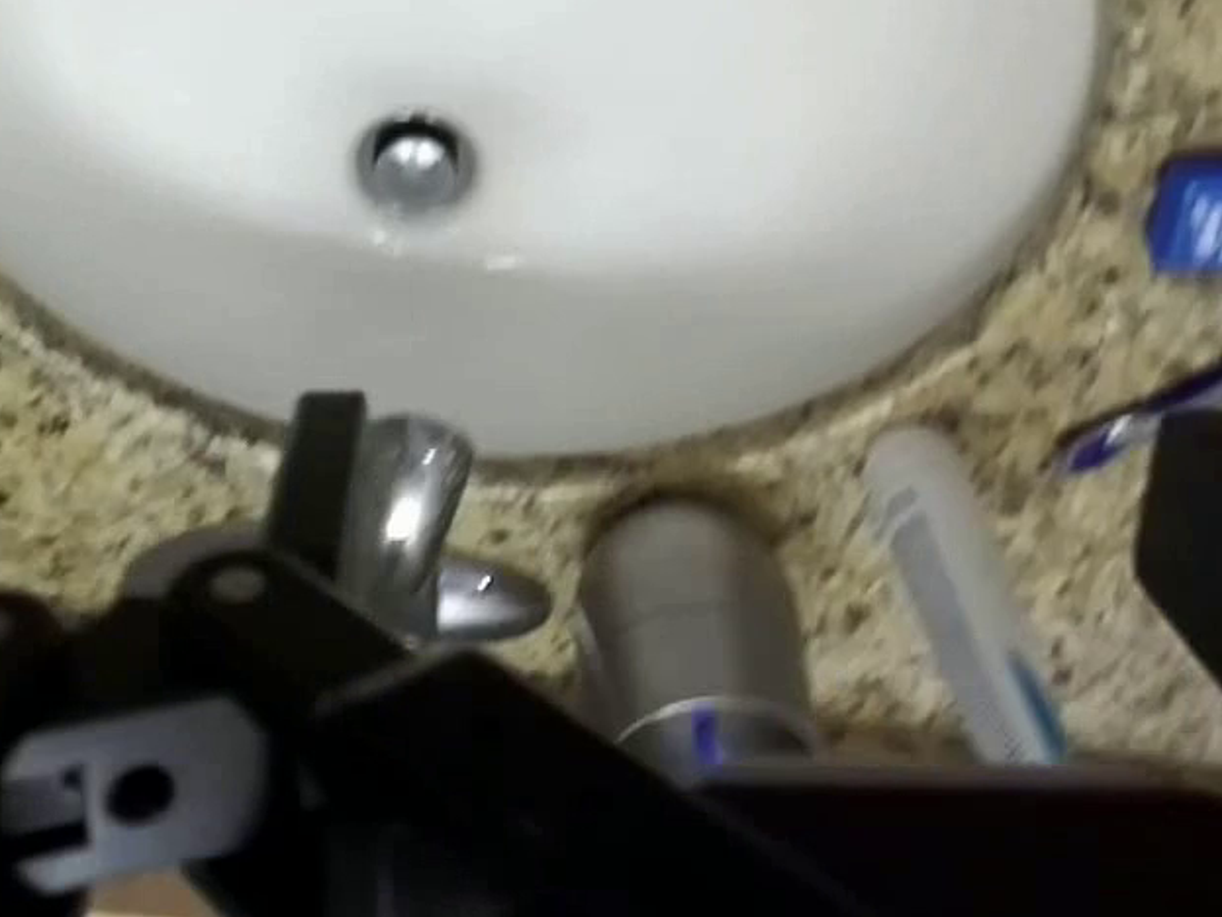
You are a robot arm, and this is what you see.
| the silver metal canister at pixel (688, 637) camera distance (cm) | 52.0 |
